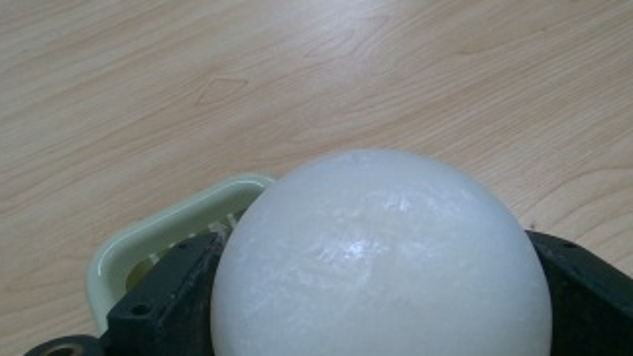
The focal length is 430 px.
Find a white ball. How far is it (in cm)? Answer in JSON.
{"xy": [382, 317], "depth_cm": 6.7}
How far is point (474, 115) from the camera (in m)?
0.227
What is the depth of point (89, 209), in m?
0.203
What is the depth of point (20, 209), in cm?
20.4
